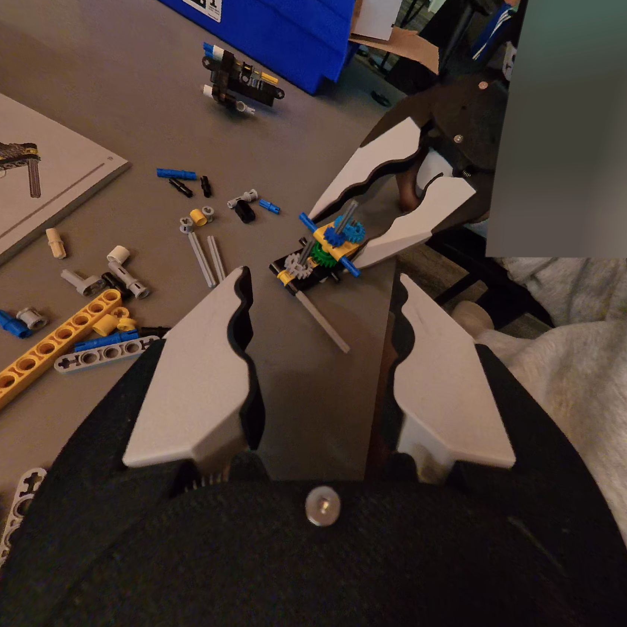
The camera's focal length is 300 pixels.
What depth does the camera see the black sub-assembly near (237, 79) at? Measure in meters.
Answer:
0.261 m
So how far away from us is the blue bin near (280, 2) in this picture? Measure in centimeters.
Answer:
27.3 cm
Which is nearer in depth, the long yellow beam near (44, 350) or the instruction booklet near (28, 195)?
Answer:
the long yellow beam
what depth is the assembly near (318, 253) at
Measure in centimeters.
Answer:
19.4 cm
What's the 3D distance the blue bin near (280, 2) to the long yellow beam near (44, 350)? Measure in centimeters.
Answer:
34.8 cm
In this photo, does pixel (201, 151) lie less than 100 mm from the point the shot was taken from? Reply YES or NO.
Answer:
NO
